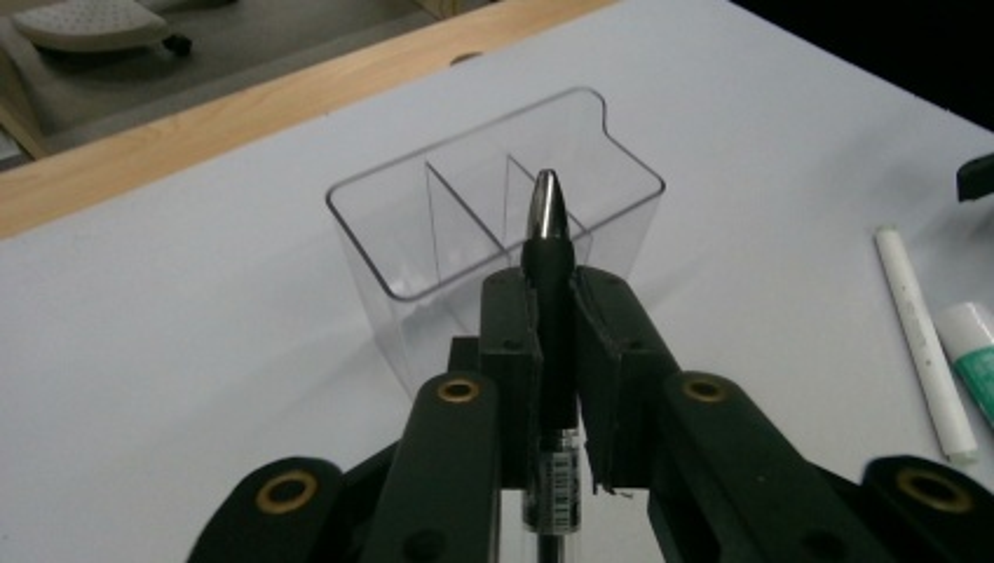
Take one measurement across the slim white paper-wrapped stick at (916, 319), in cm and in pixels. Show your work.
Actual span ~ 14.2 cm
Edges: (885, 226), (965, 464)
Span in pixels = sqrt((965 - 885)**2 + (464 - 226)**2) = 251 px
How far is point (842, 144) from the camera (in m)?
0.372
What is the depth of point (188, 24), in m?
1.648
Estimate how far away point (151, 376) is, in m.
0.251
